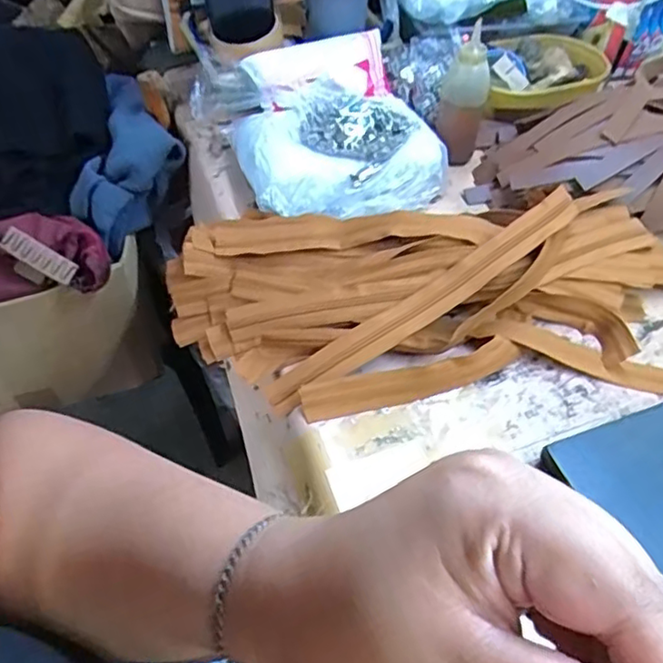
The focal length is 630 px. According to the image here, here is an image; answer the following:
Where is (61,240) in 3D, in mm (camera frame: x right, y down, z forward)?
(-309, -104, 716)

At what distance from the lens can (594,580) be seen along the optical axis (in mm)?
148

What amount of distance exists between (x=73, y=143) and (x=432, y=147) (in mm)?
436

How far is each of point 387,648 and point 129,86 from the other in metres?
0.780

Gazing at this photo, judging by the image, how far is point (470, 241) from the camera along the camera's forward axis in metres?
0.548

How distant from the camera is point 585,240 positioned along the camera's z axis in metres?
0.575

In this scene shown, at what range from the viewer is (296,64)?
2.405 feet

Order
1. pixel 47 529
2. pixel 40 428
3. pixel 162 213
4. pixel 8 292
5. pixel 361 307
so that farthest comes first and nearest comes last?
1. pixel 162 213
2. pixel 8 292
3. pixel 361 307
4. pixel 40 428
5. pixel 47 529

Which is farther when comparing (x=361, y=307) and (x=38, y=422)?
(x=361, y=307)

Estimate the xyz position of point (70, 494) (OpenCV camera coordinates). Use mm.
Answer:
(-104, 65, 249)

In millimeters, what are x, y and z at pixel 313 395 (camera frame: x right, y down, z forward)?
(-14, 51, 497)

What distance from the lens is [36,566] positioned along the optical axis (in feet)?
0.776

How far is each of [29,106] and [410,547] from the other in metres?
0.773

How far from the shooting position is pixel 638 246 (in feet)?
1.908

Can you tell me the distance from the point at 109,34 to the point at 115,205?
0.330 meters

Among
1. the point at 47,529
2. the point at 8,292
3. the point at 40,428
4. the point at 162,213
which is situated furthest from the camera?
the point at 162,213

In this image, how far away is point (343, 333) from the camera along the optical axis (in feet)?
1.716

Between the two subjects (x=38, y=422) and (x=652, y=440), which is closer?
(x=38, y=422)

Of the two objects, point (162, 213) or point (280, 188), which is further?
point (162, 213)

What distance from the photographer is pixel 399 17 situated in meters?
0.792

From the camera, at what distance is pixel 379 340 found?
1.713 ft

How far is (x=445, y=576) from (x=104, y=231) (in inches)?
26.64

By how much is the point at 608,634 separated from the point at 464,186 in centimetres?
60.5
